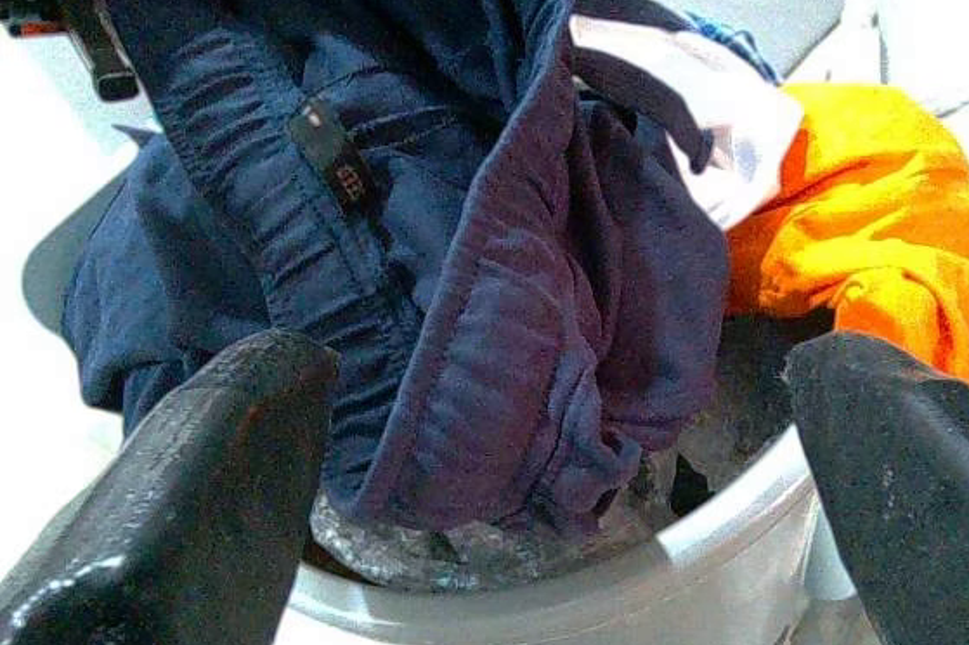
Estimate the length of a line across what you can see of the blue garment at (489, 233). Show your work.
Actual size ≈ 19.6 cm
Endpoints: (124, 188), (726, 263)
Size in the image = √((726 − 124)² + (263 − 188)²) = 607 px
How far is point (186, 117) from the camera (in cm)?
19.0
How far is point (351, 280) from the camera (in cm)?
18.6
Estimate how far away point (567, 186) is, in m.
0.184
